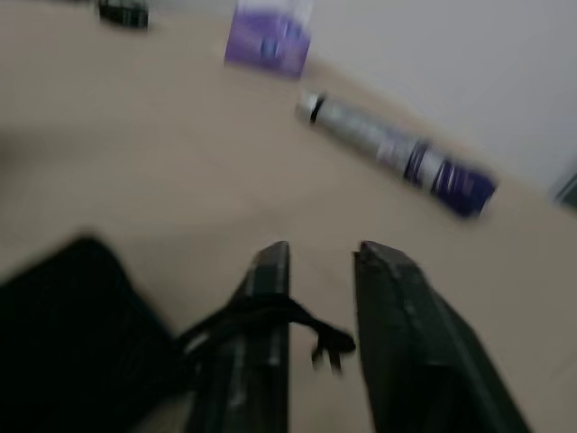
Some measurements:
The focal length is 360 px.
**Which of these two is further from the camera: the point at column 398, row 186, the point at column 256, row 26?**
point at column 256, row 26

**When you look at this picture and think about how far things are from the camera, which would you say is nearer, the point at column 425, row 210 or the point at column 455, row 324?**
point at column 455, row 324

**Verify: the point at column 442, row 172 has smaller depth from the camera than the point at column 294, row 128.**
yes

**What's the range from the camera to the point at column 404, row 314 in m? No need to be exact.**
0.06

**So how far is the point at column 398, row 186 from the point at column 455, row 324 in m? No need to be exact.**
0.32

